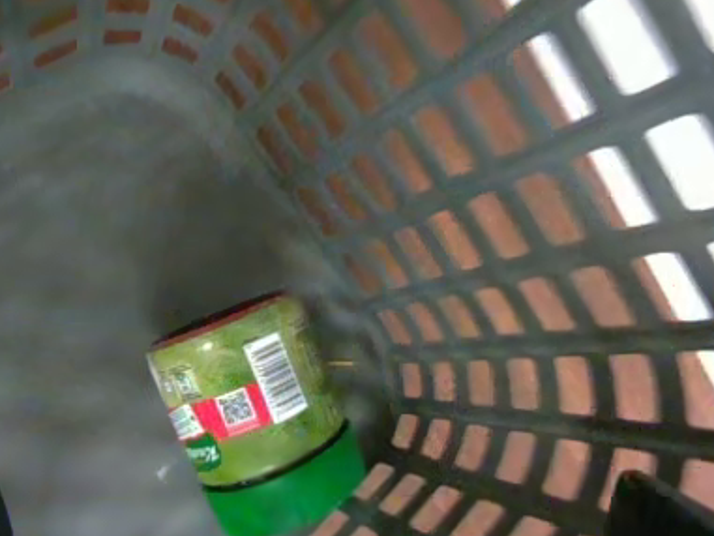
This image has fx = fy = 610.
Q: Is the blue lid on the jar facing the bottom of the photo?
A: The lid is facing the bottom of the photo, but it is green, not blue.
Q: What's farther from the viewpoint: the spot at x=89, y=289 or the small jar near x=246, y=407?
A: spot at x=89, y=289
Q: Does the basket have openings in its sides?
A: Yes, the basket's sides have a grid of openings.
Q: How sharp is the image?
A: Somewhat soft and blurry
